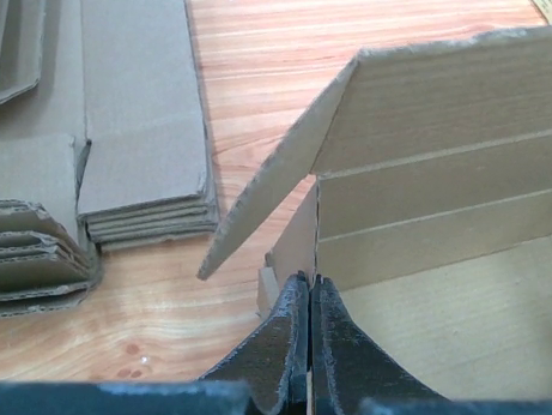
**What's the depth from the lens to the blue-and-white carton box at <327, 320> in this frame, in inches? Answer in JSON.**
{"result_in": null}

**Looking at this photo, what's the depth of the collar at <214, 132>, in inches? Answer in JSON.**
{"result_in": null}

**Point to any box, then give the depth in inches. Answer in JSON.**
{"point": [471, 318], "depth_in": 10.0}

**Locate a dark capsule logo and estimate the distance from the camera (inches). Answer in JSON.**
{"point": null, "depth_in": null}

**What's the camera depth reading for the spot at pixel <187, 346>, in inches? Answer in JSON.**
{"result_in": 9.4}

